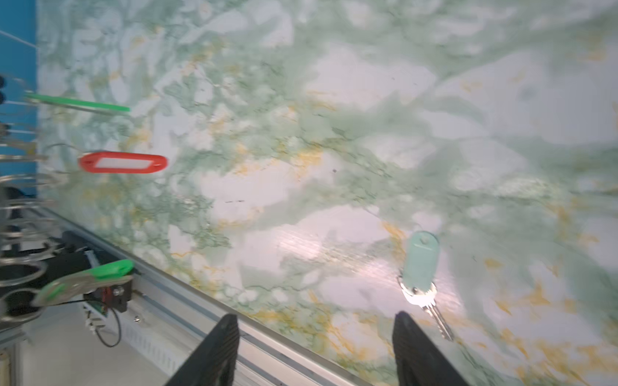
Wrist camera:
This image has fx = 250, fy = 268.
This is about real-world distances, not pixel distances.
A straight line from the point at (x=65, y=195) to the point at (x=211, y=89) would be 0.40 metres long.
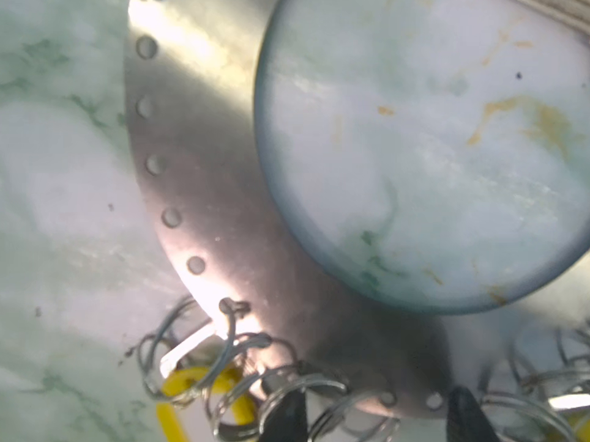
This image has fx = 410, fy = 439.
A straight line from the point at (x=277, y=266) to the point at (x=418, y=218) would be 0.04 metres long.
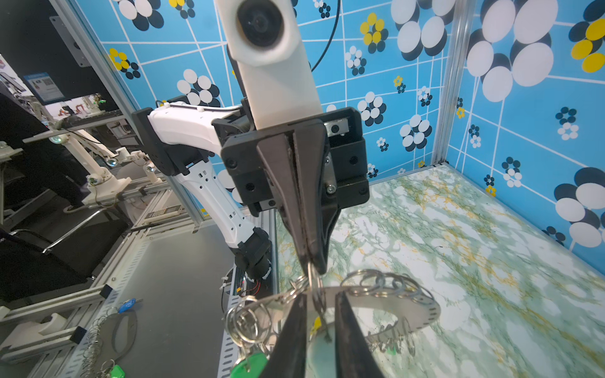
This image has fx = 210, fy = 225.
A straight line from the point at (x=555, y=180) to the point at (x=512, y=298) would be 0.31 metres long.
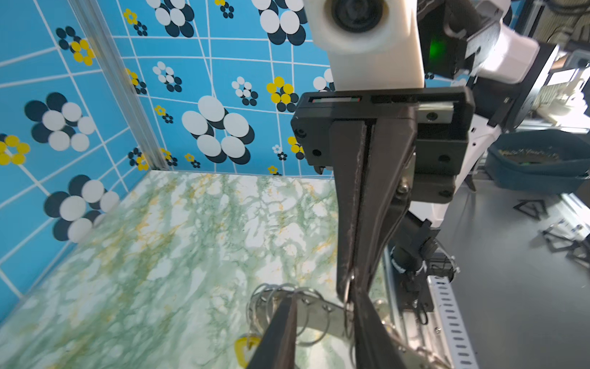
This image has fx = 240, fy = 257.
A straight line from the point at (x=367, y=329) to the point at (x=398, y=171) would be 0.06 metres long.
